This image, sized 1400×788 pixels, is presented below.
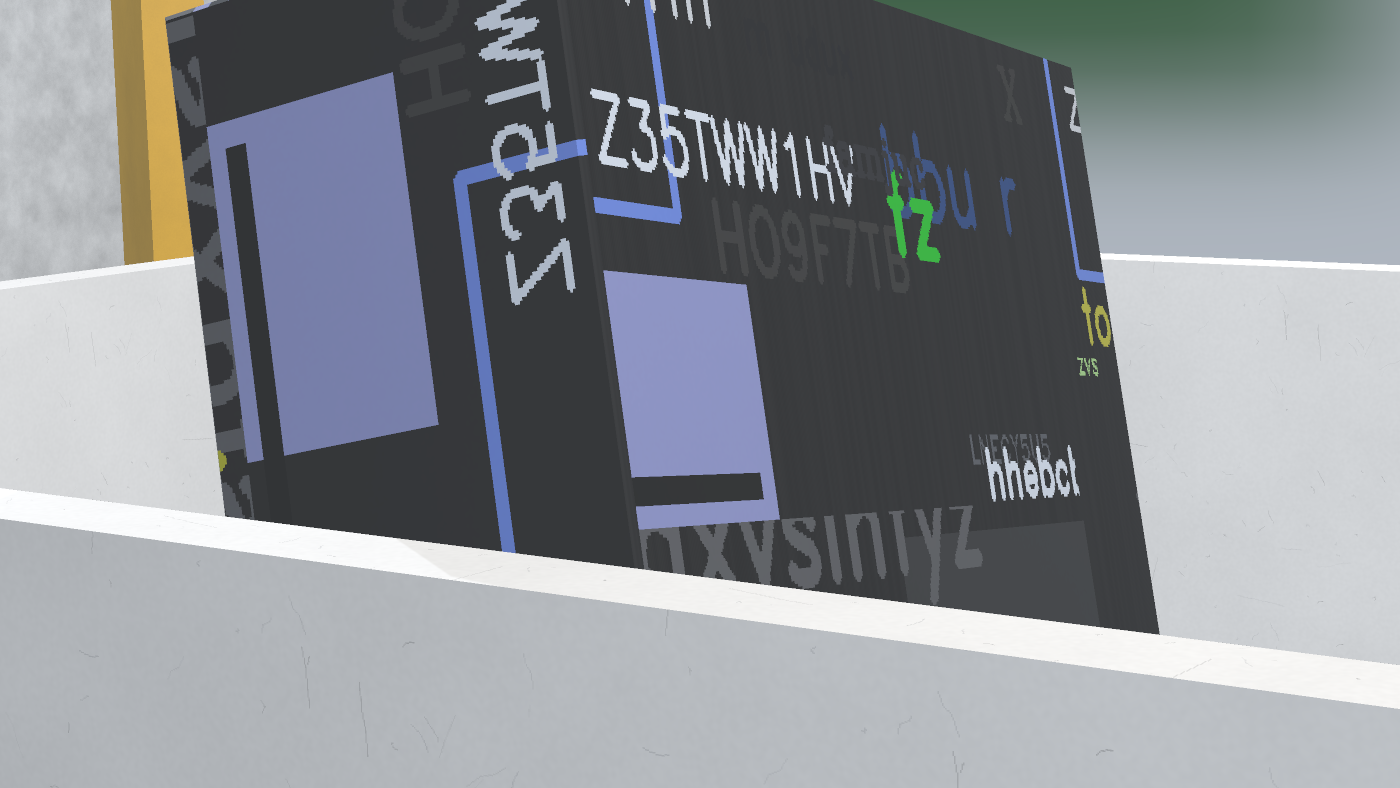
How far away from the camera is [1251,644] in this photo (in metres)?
0.481

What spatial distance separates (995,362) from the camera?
1.231 feet

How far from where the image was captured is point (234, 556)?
22.8 centimetres

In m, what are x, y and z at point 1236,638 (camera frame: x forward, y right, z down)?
(0.482, 0.108, 0.049)

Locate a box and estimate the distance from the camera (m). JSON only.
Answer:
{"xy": [664, 293], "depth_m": 0.291}

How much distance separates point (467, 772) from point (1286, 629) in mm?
294

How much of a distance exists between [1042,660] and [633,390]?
0.104m

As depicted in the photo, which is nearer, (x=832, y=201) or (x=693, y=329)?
(x=693, y=329)

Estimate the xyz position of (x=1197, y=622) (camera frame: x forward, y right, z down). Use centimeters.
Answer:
(48.6, 10.1, 4.6)

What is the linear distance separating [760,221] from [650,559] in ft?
0.190

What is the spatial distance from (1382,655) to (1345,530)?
2.5cm

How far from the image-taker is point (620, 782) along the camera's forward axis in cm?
20.8

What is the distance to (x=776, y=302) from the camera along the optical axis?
1.037ft

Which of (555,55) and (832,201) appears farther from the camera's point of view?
(832,201)

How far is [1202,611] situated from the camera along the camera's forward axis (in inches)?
19.11

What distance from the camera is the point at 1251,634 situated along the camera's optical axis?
481 millimetres

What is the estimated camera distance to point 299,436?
302mm

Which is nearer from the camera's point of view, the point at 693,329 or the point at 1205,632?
the point at 693,329
